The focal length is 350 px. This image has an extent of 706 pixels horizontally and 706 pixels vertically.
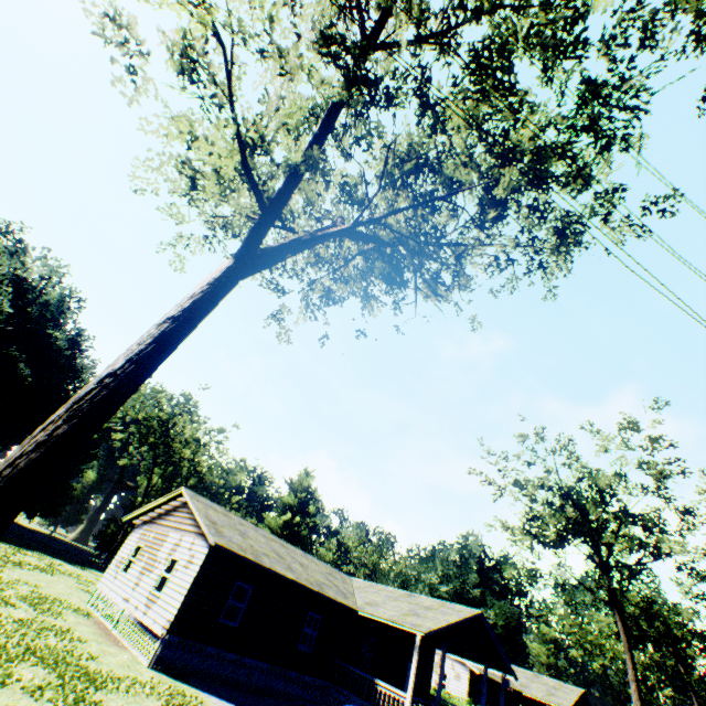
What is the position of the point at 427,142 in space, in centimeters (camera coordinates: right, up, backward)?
(243, 685, -1151)

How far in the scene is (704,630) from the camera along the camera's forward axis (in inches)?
1644

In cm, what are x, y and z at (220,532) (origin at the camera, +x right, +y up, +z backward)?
(-627, -845, -1664)

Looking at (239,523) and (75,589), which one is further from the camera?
(75,589)

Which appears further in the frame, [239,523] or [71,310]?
[71,310]

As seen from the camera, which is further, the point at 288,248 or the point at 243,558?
the point at 243,558

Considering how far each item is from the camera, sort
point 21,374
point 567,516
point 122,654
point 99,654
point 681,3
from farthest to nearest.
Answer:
point 21,374 > point 567,516 > point 122,654 > point 99,654 > point 681,3

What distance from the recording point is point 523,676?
4047 cm

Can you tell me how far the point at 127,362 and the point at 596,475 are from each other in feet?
94.6

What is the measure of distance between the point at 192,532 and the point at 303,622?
756cm

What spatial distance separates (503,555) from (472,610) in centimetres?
5420

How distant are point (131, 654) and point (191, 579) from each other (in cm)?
321

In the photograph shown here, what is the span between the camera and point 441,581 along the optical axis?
59000 millimetres

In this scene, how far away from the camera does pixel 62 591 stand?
2089cm

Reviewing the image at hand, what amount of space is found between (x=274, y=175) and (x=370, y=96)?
6.49m

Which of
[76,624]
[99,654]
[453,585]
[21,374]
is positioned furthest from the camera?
[453,585]

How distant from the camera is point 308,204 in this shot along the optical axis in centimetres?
1365

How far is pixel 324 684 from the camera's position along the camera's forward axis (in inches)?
735

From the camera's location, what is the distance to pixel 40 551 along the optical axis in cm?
3681

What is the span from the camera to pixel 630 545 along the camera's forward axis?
75.1ft

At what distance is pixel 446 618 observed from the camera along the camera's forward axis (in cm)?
1912

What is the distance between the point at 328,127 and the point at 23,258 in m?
82.6

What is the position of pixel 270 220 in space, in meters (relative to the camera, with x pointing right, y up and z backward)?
(-1.82, 2.94, -7.81)
